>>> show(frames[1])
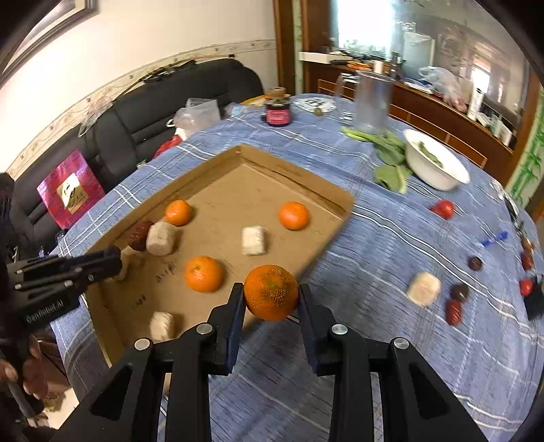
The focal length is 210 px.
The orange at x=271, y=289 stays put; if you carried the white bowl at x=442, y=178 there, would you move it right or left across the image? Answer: left
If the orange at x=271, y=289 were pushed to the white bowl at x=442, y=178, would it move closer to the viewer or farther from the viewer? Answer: farther
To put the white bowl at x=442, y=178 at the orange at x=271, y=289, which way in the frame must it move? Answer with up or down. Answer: down
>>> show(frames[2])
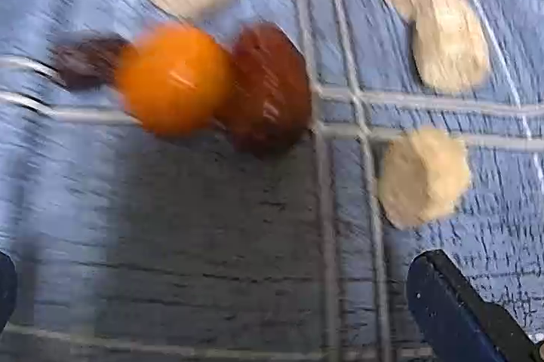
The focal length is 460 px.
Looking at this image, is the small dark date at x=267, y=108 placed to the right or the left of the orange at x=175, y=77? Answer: right
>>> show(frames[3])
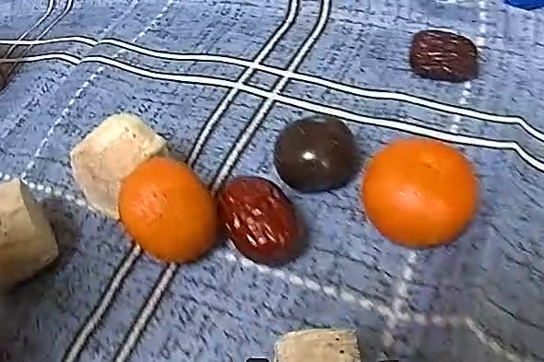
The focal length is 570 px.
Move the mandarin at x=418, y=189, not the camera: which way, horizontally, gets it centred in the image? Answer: left
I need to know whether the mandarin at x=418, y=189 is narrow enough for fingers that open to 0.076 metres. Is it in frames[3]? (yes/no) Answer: Yes.
